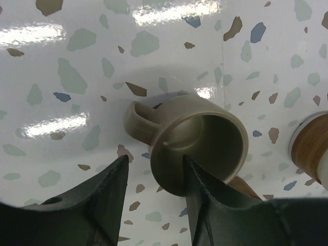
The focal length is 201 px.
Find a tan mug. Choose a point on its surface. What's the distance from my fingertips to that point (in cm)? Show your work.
Where the fingertips would meet: at (156, 157), depth ≈ 14.8 cm
Tan mug: at (197, 141), depth ≈ 17.4 cm
Ahead = object depth − fingertip depth = 17.4 − 14.8 = 2.6 cm
Right of the fingertips ≈ 3.4 cm
Down from the fingertips ≈ -1.0 cm
Distance = √(ahead² + right² + down²) = √(2.6² + 3.4² + (-1.0)²) = 4.4 cm
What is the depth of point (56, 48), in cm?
13.1
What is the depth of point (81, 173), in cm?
17.3
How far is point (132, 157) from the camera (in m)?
0.18
